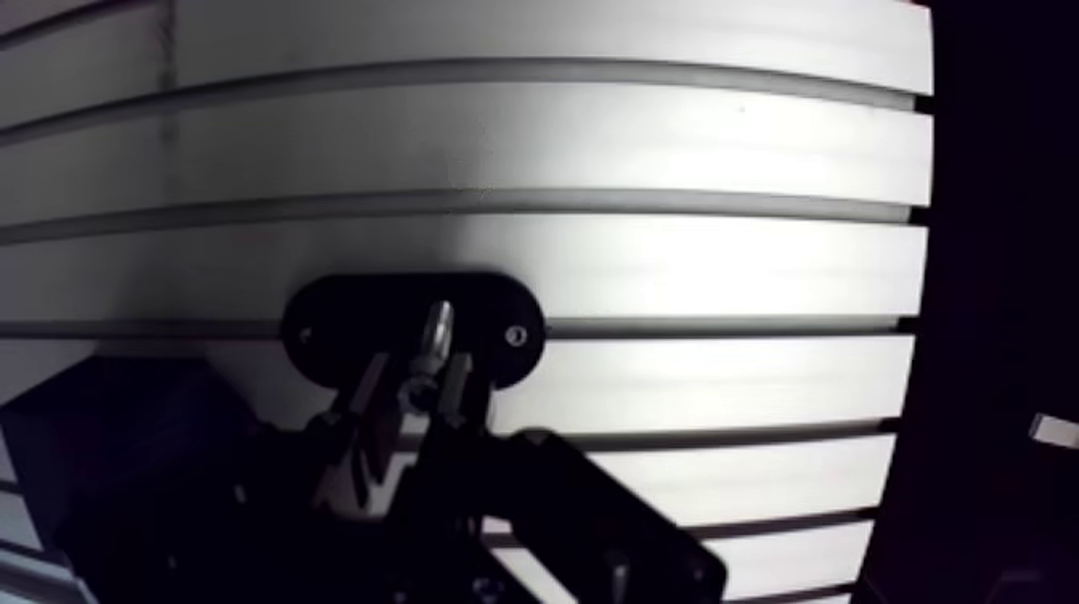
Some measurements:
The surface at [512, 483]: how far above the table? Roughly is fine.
5 inches
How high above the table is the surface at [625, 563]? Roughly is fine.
6 inches
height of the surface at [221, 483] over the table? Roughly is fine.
5 inches
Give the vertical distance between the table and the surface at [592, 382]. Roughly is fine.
0 inches
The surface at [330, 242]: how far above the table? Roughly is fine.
0 inches
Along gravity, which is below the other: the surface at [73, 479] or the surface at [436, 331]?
the surface at [436, 331]
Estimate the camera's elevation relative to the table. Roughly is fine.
9 inches
